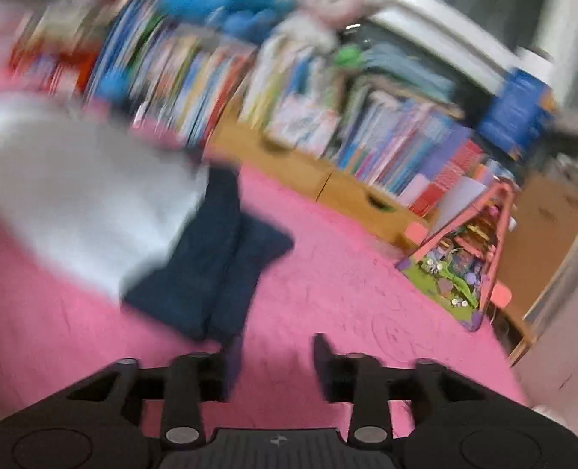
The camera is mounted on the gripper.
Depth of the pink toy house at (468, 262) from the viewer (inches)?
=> 18.3
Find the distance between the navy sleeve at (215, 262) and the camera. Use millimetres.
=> 248
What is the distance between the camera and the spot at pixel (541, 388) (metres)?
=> 0.336
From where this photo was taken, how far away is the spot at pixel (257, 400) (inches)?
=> 6.8
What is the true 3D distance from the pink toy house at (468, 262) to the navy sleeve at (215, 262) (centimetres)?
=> 41.0
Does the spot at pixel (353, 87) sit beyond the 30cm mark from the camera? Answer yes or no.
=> Yes
